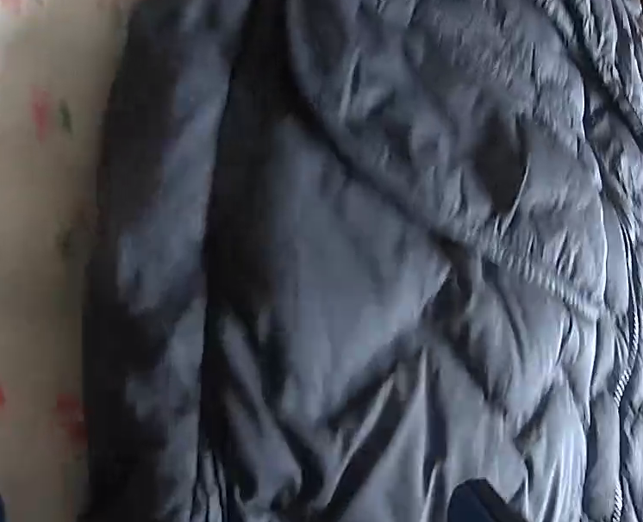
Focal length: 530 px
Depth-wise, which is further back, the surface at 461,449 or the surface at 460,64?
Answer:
the surface at 460,64
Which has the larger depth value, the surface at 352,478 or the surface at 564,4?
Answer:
the surface at 564,4
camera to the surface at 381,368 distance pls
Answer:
14.4 cm
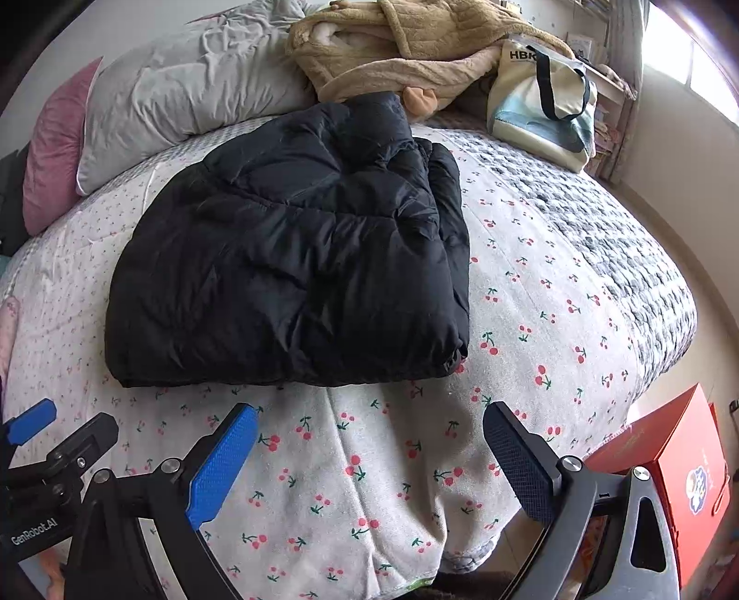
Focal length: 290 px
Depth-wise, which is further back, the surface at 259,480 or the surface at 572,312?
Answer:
the surface at 572,312
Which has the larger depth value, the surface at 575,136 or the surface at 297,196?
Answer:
the surface at 575,136
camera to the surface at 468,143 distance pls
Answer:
44.7 cm
